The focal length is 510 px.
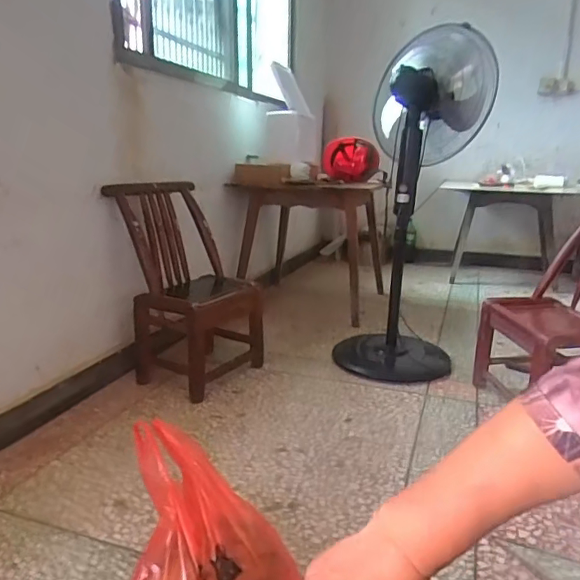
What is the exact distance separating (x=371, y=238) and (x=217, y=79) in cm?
114.6

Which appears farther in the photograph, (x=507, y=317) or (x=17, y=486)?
(x=507, y=317)

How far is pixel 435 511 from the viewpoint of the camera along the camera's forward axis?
36.4 centimetres

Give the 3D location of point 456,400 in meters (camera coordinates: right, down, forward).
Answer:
(0.512, 0.342, 1.559)

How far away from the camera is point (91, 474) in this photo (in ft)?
3.925

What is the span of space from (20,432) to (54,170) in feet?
2.323

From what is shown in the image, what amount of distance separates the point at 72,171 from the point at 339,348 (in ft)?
3.486

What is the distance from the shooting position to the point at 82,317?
146.3 cm

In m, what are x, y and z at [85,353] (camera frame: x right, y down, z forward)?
(-0.607, 0.190, 1.503)

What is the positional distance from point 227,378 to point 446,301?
130.9cm

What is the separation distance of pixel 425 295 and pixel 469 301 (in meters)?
0.248

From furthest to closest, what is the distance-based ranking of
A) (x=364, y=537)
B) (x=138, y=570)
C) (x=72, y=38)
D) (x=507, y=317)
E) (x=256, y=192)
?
(x=256, y=192) > (x=507, y=317) > (x=72, y=38) > (x=138, y=570) > (x=364, y=537)

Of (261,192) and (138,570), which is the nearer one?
(138,570)

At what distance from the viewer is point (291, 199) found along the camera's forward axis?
207.1 cm

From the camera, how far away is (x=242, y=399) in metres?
1.577

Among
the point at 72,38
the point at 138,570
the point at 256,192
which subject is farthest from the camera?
the point at 256,192

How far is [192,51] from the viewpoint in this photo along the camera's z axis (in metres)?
2.110

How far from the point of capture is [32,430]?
1.391 meters

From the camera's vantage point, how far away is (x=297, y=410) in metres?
1.498

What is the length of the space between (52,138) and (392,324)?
1255mm

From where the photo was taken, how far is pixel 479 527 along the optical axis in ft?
1.175

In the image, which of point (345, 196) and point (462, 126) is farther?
point (345, 196)

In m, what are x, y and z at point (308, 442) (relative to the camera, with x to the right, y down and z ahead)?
(0.048, 0.404, 1.339)
